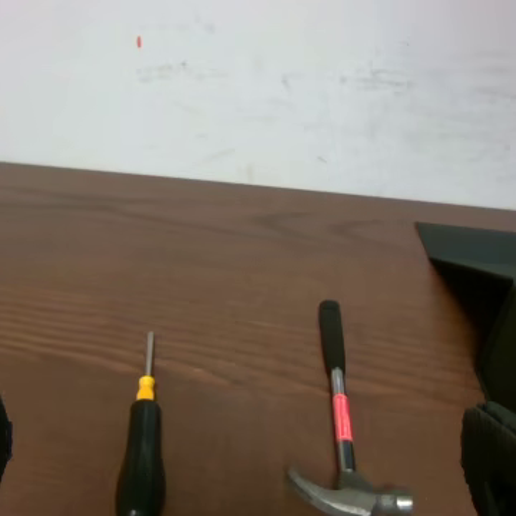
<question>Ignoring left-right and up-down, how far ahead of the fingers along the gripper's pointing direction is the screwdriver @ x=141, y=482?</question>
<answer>Close to 95 mm.</answer>
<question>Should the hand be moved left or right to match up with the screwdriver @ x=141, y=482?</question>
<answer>Confirmed: left.</answer>
